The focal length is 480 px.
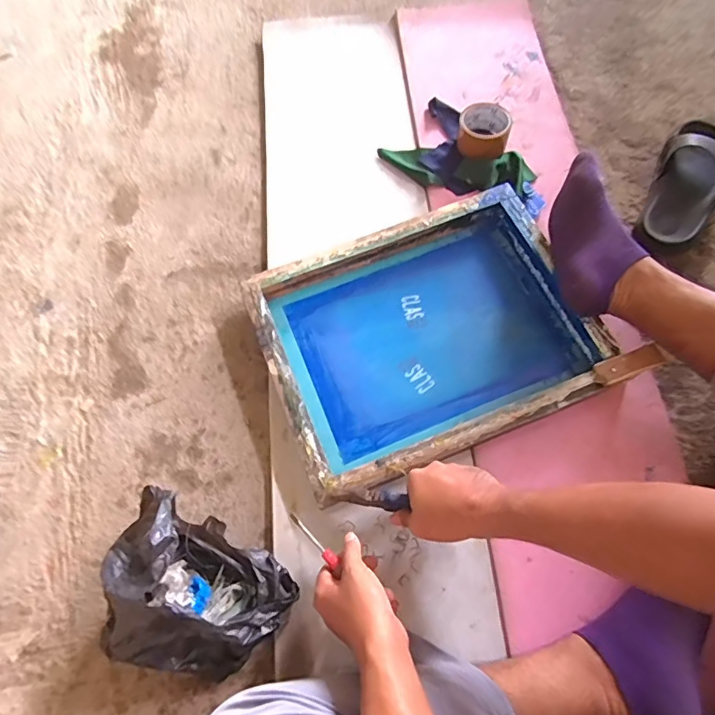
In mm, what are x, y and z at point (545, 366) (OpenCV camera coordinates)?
(268, 13, 682)

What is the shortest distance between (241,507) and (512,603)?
36.4 cm

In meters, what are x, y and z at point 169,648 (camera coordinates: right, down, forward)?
(-0.202, 0.313, 0.515)

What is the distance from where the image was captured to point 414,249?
0.76m

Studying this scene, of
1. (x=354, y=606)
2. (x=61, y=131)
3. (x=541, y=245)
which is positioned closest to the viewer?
(x=354, y=606)

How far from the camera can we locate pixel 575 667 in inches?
19.68

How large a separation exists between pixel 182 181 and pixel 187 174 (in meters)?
0.02

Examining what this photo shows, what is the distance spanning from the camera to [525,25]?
37.03 inches

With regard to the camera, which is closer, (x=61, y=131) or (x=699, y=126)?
(x=699, y=126)

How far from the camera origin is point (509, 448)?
65.2 cm

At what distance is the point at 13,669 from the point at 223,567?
0.28 m

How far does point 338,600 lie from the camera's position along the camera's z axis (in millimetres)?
487

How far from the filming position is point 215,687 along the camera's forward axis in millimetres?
562

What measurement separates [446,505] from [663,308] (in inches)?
14.84

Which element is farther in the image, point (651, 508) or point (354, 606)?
point (354, 606)

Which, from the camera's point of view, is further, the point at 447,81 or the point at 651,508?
the point at 447,81

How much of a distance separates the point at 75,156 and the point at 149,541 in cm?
75.5

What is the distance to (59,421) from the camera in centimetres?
70.4

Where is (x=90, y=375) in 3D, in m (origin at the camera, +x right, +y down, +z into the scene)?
(-0.403, 0.028, 0.730)

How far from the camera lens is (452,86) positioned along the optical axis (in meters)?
0.90

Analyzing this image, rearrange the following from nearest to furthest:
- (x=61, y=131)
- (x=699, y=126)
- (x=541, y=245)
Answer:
(x=541, y=245), (x=699, y=126), (x=61, y=131)

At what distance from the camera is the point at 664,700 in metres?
0.46

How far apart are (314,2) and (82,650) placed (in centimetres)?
122.1
